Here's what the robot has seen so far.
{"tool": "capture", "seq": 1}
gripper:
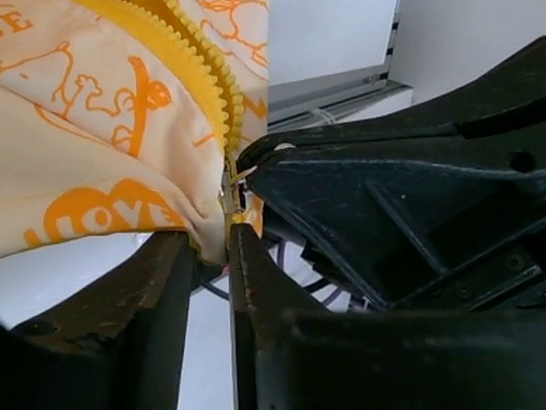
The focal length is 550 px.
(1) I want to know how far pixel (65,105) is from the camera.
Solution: 0.144m
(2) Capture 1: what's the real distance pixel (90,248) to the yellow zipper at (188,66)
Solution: 0.222m
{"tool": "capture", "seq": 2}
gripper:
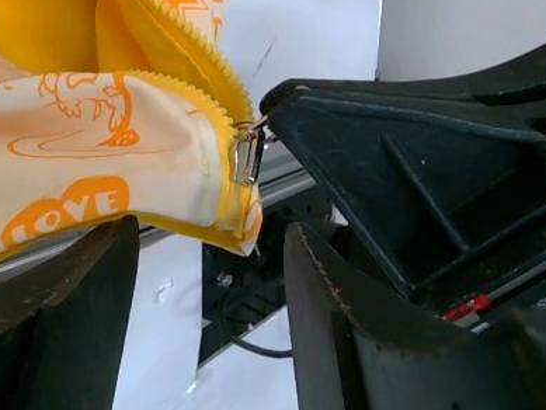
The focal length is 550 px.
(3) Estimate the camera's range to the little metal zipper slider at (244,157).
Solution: 0.161m
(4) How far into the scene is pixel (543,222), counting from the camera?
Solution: 0.184m
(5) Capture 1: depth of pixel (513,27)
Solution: 0.601m
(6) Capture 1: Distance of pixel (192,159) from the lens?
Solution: 0.140m
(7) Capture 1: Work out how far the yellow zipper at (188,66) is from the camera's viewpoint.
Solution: 0.153m
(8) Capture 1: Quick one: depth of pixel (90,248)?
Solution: 0.344m
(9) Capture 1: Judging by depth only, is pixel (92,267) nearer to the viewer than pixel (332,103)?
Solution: yes
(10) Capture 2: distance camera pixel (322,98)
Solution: 0.158m
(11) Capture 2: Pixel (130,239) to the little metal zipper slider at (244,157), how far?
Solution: 0.041m
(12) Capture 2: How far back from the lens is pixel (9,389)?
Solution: 0.067m
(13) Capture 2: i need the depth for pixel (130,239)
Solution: 0.143m
